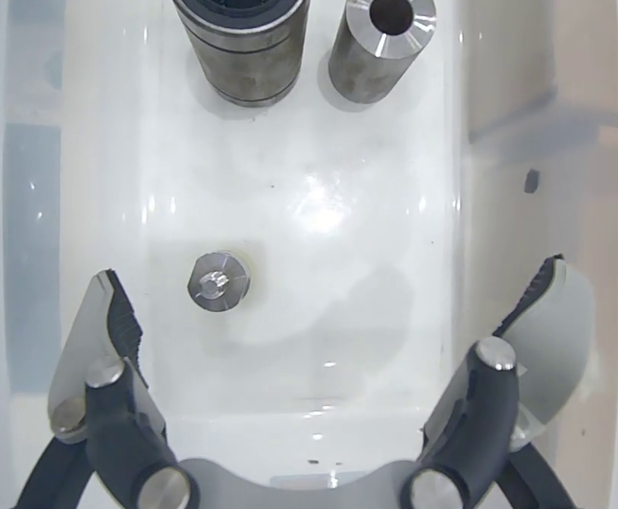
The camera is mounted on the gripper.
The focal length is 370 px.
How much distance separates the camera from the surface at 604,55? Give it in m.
Around 0.109 m.

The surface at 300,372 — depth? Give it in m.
0.200 m from the camera.

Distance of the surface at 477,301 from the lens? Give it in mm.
192 mm or so.

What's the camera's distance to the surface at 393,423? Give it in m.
Around 0.206 m.

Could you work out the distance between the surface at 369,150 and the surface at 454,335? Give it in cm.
I get 11.5 cm.

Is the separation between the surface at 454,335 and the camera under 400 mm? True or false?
True

